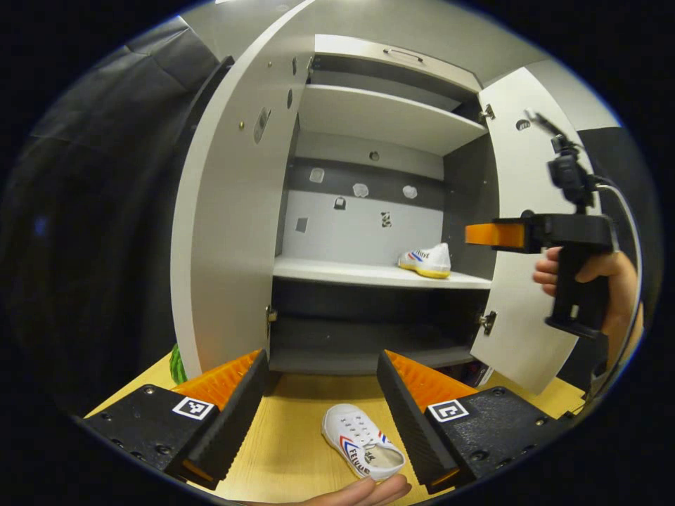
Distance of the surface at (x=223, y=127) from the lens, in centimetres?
9.9 centimetres

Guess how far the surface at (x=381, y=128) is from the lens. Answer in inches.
20.3 inches

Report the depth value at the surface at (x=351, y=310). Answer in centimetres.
61.7 centimetres

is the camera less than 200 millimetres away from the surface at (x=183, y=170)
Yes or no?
Yes

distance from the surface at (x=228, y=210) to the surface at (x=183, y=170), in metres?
0.051 metres

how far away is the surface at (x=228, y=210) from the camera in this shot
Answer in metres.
0.138 metres

